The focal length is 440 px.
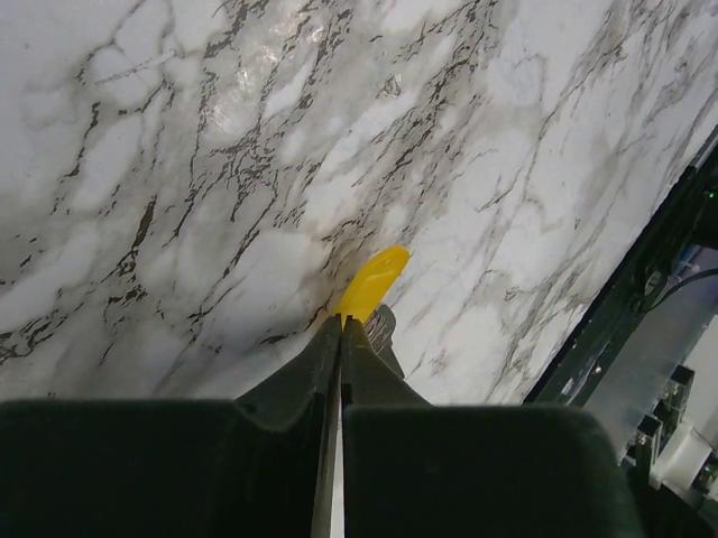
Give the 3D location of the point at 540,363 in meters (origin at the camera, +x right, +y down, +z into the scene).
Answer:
(0.133, 0.067, 0.327)

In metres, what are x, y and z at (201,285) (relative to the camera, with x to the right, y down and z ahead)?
(-0.046, 0.003, 0.124)

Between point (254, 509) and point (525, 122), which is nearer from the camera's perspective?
point (254, 509)

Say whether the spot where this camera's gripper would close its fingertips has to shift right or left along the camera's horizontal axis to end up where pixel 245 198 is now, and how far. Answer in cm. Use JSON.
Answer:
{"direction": "left", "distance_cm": 2.6}

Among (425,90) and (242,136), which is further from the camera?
(425,90)

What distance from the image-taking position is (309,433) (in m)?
0.079

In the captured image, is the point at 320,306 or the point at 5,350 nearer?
the point at 5,350

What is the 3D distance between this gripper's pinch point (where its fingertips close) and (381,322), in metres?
0.038

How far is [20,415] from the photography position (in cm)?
3.3

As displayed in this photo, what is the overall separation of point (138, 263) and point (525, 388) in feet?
0.967

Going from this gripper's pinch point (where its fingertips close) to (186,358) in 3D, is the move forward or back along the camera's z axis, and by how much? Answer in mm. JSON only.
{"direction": "back", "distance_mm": 19}

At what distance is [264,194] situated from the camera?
126 mm

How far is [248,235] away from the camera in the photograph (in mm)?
128

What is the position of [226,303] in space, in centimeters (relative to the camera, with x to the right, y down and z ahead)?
(-4.1, 0.9, 13.2)

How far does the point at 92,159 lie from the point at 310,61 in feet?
0.200

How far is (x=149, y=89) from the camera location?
97mm

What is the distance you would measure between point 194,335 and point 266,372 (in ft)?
0.108

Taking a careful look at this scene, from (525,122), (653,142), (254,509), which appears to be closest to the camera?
(254,509)

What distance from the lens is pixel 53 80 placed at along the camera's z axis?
8.6 cm

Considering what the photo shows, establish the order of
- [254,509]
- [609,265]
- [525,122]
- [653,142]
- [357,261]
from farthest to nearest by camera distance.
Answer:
[609,265] > [653,142] > [525,122] > [357,261] > [254,509]

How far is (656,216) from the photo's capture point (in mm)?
376

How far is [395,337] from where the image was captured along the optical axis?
195mm

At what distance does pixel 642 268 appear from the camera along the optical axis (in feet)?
1.283

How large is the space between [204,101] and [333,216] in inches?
2.14

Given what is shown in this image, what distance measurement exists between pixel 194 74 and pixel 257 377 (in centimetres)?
9.6

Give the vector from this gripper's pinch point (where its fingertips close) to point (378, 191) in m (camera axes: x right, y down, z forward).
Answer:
(0.012, -0.048, 0.005)

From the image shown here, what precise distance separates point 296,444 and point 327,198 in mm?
91
